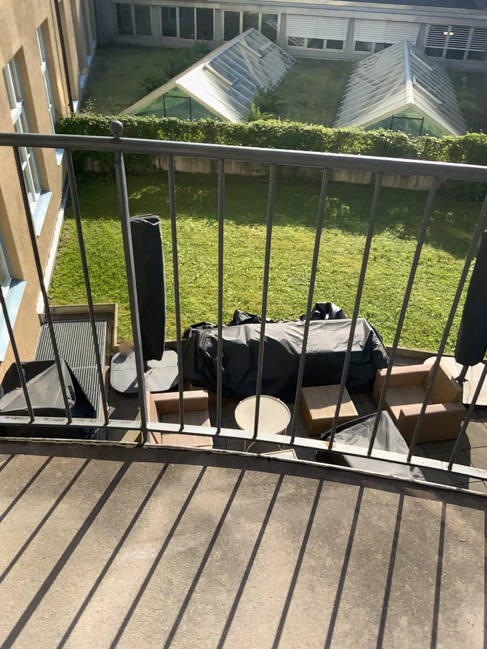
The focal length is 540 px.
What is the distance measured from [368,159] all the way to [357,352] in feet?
1.84

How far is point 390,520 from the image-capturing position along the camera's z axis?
5.42ft

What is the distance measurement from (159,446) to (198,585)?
0.50 meters

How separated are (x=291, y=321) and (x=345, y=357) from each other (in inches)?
7.9

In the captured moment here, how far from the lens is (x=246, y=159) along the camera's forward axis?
1.33 metres

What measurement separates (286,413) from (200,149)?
0.92 m

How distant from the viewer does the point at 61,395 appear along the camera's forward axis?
180cm

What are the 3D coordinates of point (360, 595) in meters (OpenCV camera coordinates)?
(0.31, 0.73, 1.46)

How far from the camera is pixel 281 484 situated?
5.71ft

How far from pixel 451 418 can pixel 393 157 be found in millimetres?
833

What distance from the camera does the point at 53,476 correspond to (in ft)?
5.69

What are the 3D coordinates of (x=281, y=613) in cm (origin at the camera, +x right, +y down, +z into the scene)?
(10, 76, 141)

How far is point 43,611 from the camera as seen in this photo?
1406 millimetres

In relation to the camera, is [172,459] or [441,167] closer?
[441,167]

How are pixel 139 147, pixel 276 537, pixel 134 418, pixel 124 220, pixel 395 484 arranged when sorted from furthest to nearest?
pixel 134 418 → pixel 395 484 → pixel 276 537 → pixel 124 220 → pixel 139 147

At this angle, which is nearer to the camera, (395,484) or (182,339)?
(182,339)

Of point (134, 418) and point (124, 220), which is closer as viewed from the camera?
point (124, 220)

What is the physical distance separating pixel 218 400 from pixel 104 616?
70 cm

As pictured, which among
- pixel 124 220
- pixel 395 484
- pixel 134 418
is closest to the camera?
pixel 124 220

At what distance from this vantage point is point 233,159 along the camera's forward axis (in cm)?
133

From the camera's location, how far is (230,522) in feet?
5.33

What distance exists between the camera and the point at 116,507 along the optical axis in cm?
165

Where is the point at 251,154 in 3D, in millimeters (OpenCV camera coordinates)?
(16, -410, 1325)
